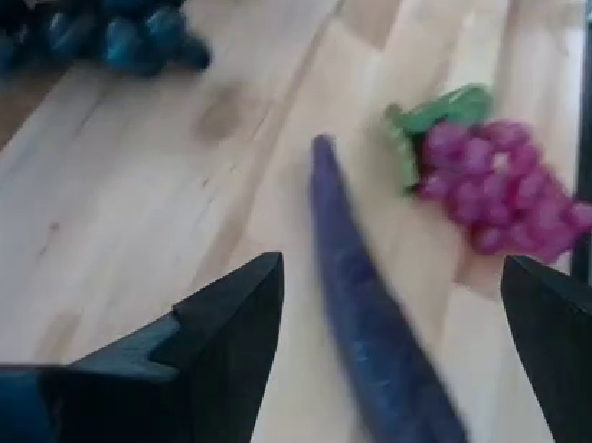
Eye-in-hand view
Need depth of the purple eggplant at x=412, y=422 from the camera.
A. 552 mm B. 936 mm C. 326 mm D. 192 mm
D
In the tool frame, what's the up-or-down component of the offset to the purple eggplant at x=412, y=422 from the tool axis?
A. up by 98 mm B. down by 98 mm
B
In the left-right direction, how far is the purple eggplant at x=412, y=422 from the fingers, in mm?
right by 11 mm
